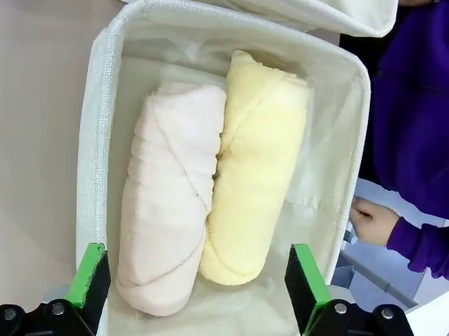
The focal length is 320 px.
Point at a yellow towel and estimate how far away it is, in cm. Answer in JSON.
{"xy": [267, 98], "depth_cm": 25.3}
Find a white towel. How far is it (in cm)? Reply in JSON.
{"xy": [174, 147], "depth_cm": 25.2}
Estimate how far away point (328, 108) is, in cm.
28.4
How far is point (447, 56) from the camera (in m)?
0.34
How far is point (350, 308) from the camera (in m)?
0.09
